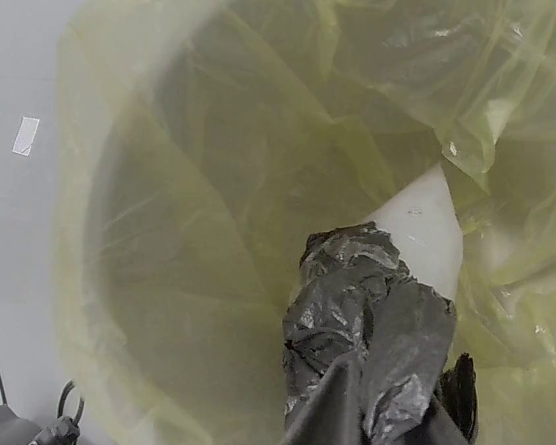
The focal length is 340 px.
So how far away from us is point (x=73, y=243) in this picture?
Approximately 10.8 cm.
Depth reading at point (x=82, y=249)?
It's 10.8 cm away.
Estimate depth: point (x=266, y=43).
Depth: 12.4 cm.
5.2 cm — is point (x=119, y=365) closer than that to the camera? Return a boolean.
False
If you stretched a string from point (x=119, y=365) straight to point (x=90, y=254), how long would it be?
Around 3.5 cm.
